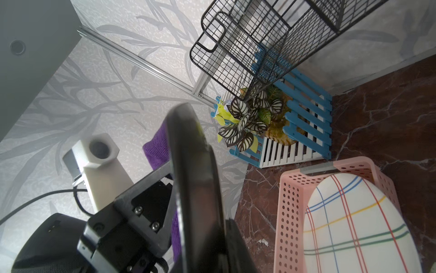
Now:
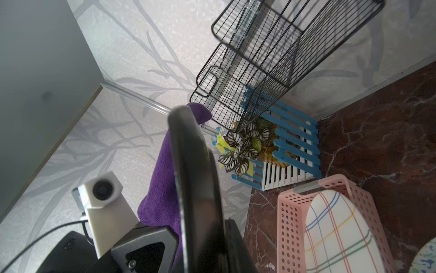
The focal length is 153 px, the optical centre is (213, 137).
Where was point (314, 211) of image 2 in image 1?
[320, 193]
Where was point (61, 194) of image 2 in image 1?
[37, 160]
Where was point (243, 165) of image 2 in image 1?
[247, 140]
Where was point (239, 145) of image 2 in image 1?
[245, 116]
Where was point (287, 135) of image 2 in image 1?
[299, 109]
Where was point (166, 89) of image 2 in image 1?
[159, 45]
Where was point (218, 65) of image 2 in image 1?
[226, 12]
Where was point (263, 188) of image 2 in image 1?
[261, 165]
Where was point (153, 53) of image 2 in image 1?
out of view
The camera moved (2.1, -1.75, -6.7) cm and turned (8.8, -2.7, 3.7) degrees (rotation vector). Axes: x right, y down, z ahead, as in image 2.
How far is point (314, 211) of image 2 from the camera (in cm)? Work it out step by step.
Same point in image 1: (320, 193)
Lens distortion: small, but non-square pixels can throw off triangulation
Depth ≈ 40.8 cm
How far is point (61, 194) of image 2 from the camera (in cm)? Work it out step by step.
Same point in image 1: (37, 160)
Lens distortion: small
With the camera's turn undone = (37, 160) rotated by (-8.8, 2.7, -3.7) degrees = (49, 194)
Shift in x = 49 − 61 = -12 px
Pixels from centre = 49 − 213 = -164 px
Depth = (focal length × move right − pixels from centre × move ahead) / shift = (153 × 2.1 − (-164) × (-6.7)) / (-12) = (321.3 − 1098.8) / (-12) = -777.5 / (-12) = 64.8 cm
